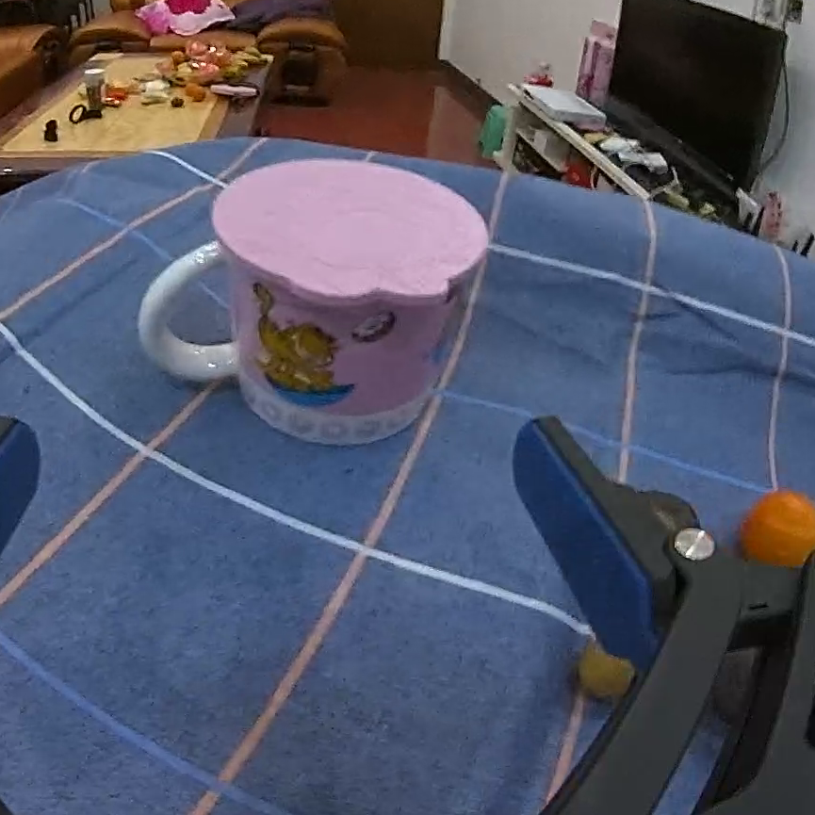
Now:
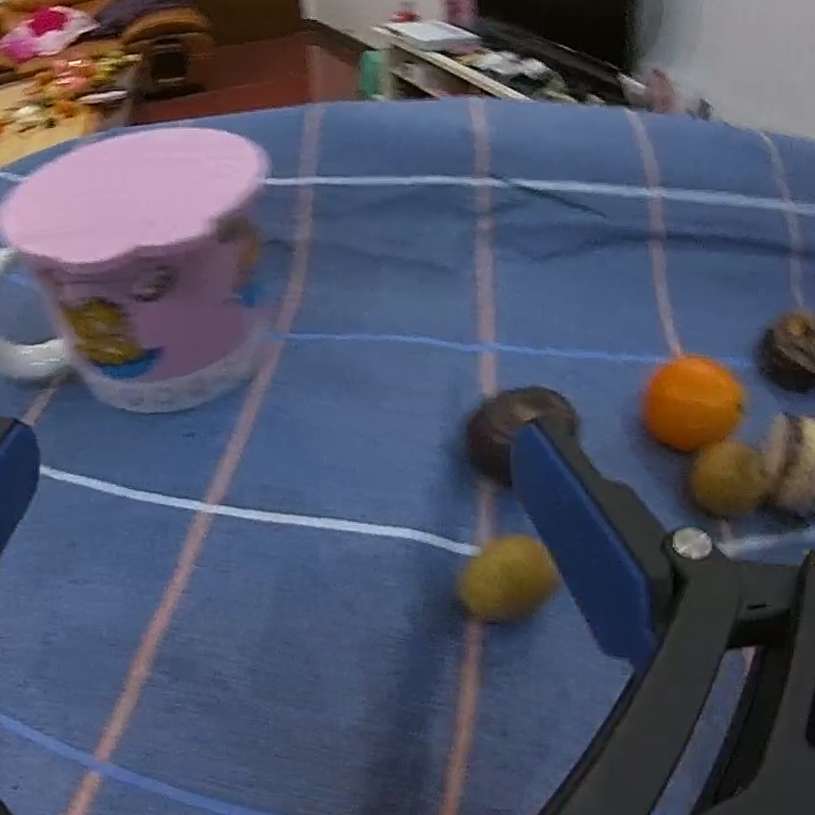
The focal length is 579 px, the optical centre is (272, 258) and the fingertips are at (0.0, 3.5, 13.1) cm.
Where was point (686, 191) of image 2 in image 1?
[811, 337]
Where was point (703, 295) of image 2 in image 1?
[804, 437]
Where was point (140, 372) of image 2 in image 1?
[322, 403]
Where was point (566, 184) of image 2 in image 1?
[715, 307]
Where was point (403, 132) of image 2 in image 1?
[583, 221]
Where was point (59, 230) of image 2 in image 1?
[290, 249]
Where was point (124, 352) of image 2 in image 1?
[314, 382]
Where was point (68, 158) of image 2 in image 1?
[274, 169]
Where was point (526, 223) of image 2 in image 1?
[673, 336]
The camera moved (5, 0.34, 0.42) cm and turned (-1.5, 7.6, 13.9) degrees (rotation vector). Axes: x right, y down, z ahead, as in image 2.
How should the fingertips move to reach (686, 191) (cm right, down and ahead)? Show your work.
Same point in image 1: (811, 337)
Lens distortion: too large to triangulate
Estimated depth ≈ 23.7 cm
Right of the camera ≈ 21.0 cm
Down from the camera ≈ -3.4 cm
Offset = (right, down, depth) - fingertips = (21.0, -3.4, 23.7) - (0.0, 3.5, 13.1) = (21.0, -6.9, 10.6) cm
Between the fingers? no
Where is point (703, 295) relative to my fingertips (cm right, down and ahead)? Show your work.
Same point in image 1: (804, 437)
Lens distortion: too large to triangulate
Estimated depth ≈ 22.2 cm
Right of the camera ≈ 20.8 cm
Down from the camera ≈ 1.8 cm
Offset = (right, down, depth) - fingertips = (20.8, 1.8, 22.2) - (0.0, 3.5, 13.1) = (20.8, -1.7, 9.1) cm
Between the fingers? no
